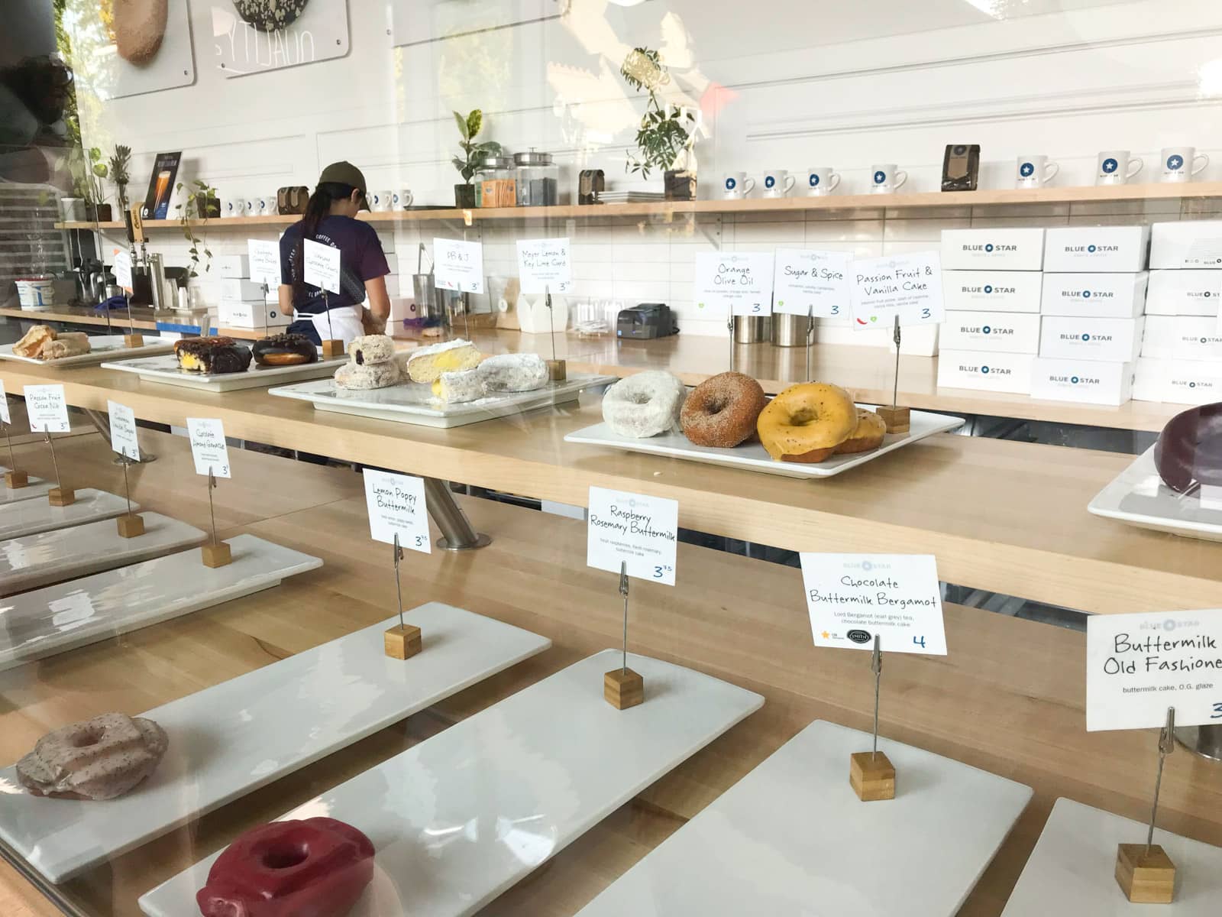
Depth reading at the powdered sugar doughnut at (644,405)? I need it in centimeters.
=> 106.6
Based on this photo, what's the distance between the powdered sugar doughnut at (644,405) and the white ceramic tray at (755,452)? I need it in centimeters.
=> 12.5
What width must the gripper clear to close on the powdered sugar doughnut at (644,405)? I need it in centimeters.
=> 8.1
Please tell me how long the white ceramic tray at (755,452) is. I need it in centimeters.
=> 34.4
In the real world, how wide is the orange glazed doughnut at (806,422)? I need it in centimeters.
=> 8.3
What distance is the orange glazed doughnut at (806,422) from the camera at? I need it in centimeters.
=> 97.1
